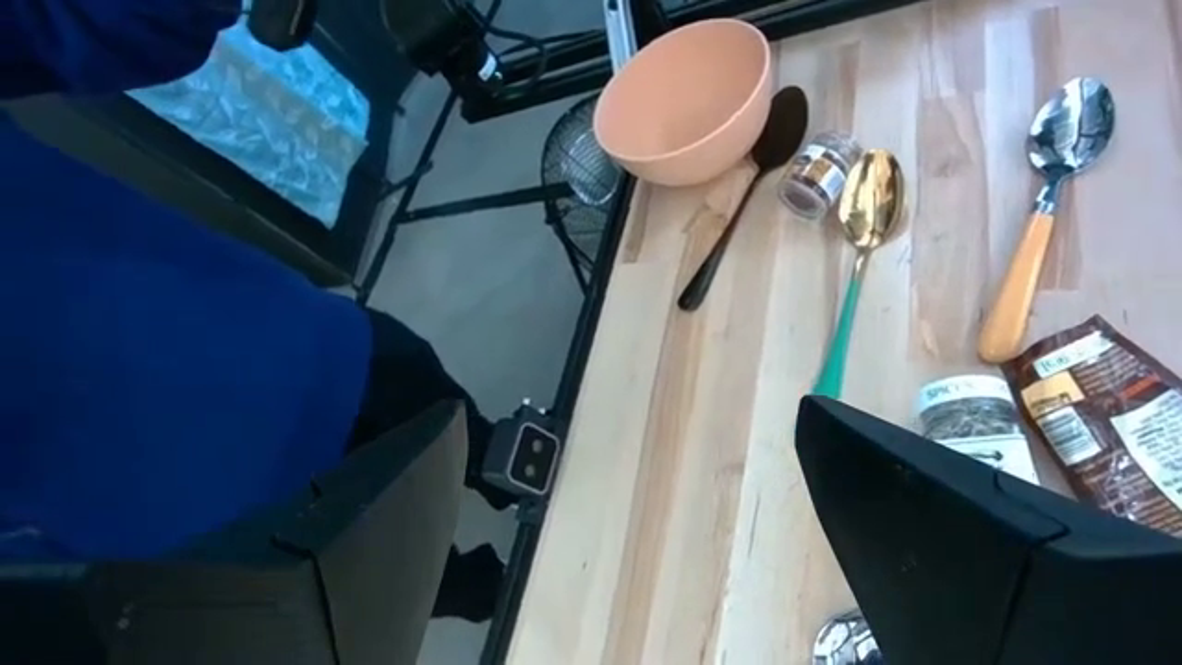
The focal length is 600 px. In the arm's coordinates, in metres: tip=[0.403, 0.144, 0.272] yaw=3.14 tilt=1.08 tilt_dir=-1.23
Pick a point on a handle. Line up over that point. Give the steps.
Handle: pixel (1000, 342)
Going straight down, the gripper lands at: (905, 632)
Error right in the picture ≈ 0.091 m
Error up in the picture ≈ 0.138 m
Picture right, in the arm's axes = (cos(yaw), sin(yaw)) = (cos(3.14), sin(3.14)) = (-1.000, 0.002)
Picture up, in the arm's axes = (-sin(yaw), cos(yaw)) = (-0.002, -1.000)
Move = error right × picture right + error up × picture up = 0.091 × (-1.000, 0.002) + 0.138 × (-0.002, -1.000) = (-0.091, -0.138) m
New position = tip + move = (0.403, 0.144) + (-0.091, -0.138) = (0.312, 0.006) m
Distance to move = √((-0.091)² + (-0.138)²) = 0.165 m
Lined up before moving (within 0.02 m)? 0.165 ≥ 0.02, so no
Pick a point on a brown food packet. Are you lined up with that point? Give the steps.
Brown food packet: pixel (1097, 394)
Going straight down, the gripper lands at: (905, 632)
Error right in the picture ≈ 0.115 m
Error up in the picture ≈ 0.088 m
Picture right, in the arm's axes = (cos(yaw), sin(yaw)) = (cos(3.14), sin(3.14)) = (-1.000, 0.002)
Picture up, in the arm's axes = (-sin(yaw), cos(yaw)) = (-0.002, -1.000)
Move = error right × picture right + error up × picture up = 0.115 × (-1.000, 0.002) + 0.088 × (-0.002, -1.000) = (-0.115, -0.088) m
New position = tip + move = (0.403, 0.144) + (-0.115, -0.088) = (0.288, 0.056) m
Distance to move = √((-0.115)² + (-0.088)²) = 0.145 m
Lined up (within 0.02 m)? 0.145 ≥ 0.02, so no
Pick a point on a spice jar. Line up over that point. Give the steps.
Spice jar: pixel (809, 185)
Going straight down, the gripper lands at: (905, 632)
Error right in the picture ≈ 0.024 m (measured in the arm's xy plane; from this camera angle, the point appears left of the landing spot)
Error up in the picture ≈ 0.273 m
Picture right, in the arm's axes = (cos(yaw), sin(yaw)) = (cos(3.14), sin(3.14)) = (-1.000, 0.002)
Picture up, in the arm's axes = (-sin(yaw), cos(yaw)) = (-0.002, -1.000)
Move = error right × picture right + error up × picture up = 0.024 × (-1.000, 0.002) + 0.273 × (-0.002, -1.000) = (-0.025, -0.273) m
New position = tip + move = (0.403, 0.144) + (-0.025, -0.273) = (0.378, -0.129) m
Distance to move = √((-0.025)² + (-0.273)²) = 0.274 m
Lined up before moving (within 0.02 m)? 0.274 ≥ 0.02, so no
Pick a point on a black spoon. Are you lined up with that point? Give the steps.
Black spoon: pixel (782, 137)
Going straight down, the gripper lands at: (905, 632)
Error right in the picture ≈ 0.013 m (measured in the arm's xy plane; from this camera angle, the point appears left of the landing spot)
Error up in the picture ≈ 0.355 m
Picture right, in the arm's axes = (cos(yaw), sin(yaw)) = (cos(3.14), sin(3.14)) = (-1.000, 0.002)
Picture up, in the arm's axes = (-sin(yaw), cos(yaw)) = (-0.002, -1.000)
Move = error right × picture right + error up × picture up = 0.013 × (-1.000, 0.002) + 0.355 × (-0.002, -1.000) = (-0.014, -0.355) m
New position = tip + move = (0.403, 0.144) + (-0.014, -0.355) = (0.389, -0.211) m
Distance to move = √((-0.014)² + (-0.355)²) = 0.355 m
Lined up (within 0.02 m)? 0.355 ≥ 0.02, so no
